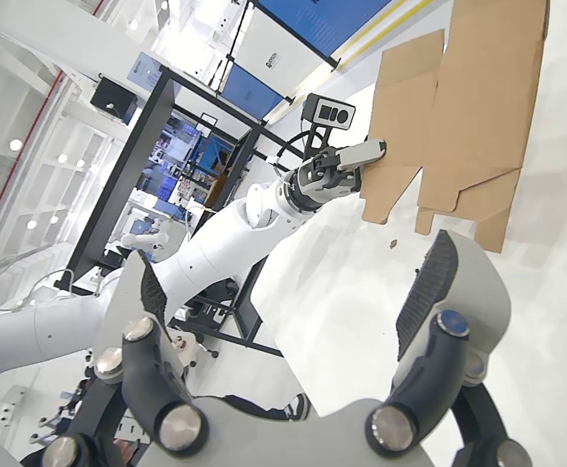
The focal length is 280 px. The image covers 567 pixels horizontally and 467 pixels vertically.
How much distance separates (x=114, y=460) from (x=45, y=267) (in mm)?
5806

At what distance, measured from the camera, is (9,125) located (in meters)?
4.05

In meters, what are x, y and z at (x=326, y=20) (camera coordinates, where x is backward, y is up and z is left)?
(-1.980, 1.563, -0.310)

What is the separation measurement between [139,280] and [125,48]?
3.96 meters

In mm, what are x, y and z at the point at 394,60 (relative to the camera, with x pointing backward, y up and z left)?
(-275, 176, -114)

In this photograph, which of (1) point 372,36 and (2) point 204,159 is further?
(2) point 204,159

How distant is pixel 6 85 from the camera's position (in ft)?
12.11

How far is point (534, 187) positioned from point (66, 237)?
5.99m

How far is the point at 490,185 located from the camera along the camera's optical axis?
0.624ft

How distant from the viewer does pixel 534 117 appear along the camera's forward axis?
0.834 feet

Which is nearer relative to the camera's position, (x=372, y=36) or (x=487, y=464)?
(x=487, y=464)

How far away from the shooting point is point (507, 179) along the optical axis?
181mm

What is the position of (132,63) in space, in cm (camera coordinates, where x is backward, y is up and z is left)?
(-310.5, 185.5, 167.3)

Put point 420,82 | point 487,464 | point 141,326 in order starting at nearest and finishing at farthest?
1. point 487,464
2. point 141,326
3. point 420,82

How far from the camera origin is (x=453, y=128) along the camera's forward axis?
216 millimetres

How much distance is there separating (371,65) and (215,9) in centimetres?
377.2

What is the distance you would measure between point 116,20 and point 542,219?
5588mm

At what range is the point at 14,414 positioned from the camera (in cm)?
321.3

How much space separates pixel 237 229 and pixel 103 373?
378 mm

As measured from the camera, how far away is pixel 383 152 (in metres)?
0.28

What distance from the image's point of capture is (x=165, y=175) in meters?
3.34

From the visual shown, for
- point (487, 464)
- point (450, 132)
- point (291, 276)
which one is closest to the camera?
point (487, 464)

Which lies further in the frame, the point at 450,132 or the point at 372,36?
the point at 372,36
